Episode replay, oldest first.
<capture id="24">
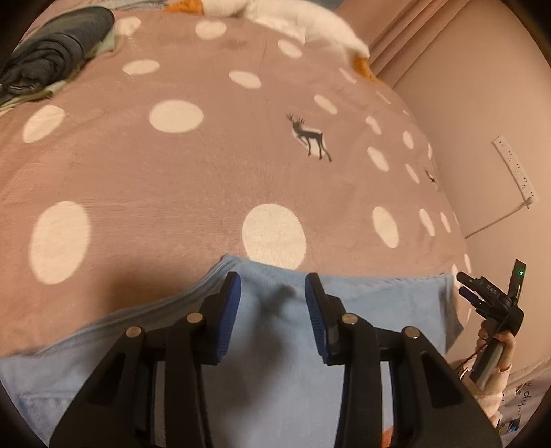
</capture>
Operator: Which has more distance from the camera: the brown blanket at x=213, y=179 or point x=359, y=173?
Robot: Point x=359, y=173.
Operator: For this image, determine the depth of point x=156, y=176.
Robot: ~16.6 cm.
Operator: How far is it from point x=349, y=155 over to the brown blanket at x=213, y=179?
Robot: ~25.8 cm.
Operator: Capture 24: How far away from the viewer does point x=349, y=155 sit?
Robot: ~34.7 cm.
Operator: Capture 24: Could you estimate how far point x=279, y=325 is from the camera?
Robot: ~15.1 cm.
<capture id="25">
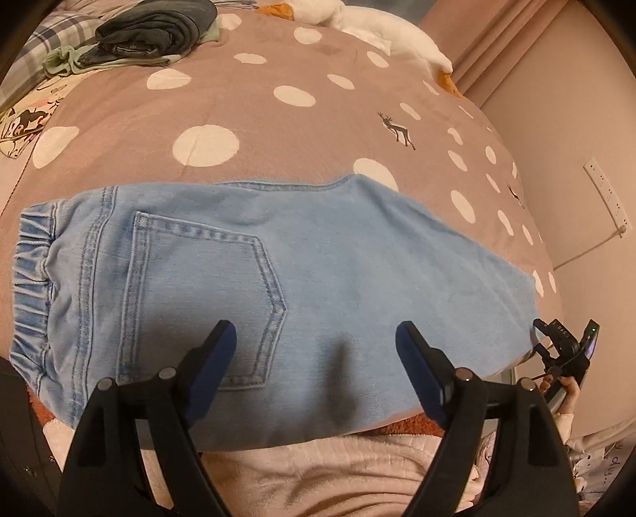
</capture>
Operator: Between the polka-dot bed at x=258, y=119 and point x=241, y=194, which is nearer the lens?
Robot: Point x=241, y=194.
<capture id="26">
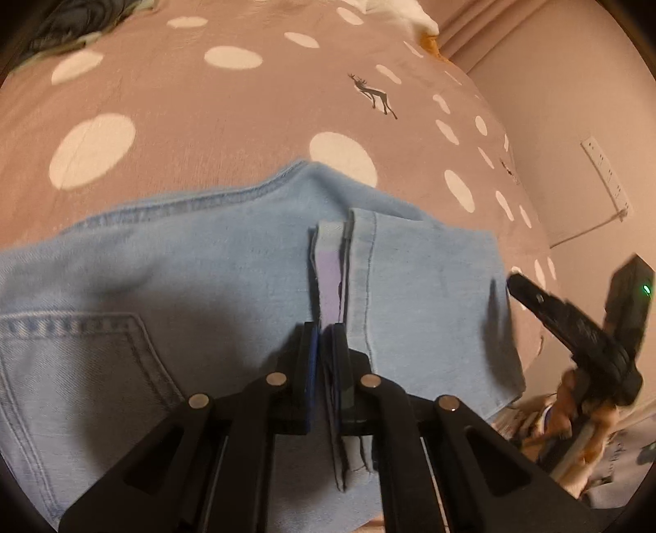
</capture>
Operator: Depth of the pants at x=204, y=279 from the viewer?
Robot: ~10.0 cm.
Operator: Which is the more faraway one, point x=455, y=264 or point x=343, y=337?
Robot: Point x=455, y=264.
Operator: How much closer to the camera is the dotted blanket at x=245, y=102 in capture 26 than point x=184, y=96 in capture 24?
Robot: 6.3 cm.
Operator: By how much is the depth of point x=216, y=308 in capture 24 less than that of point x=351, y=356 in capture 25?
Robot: 7.5 cm.
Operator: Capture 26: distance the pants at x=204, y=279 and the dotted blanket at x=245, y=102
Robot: ~15.9 cm.
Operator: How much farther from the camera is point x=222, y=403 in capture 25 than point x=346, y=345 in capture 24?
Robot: 3.9 cm.
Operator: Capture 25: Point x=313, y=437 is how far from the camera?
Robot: ~11.8 cm.
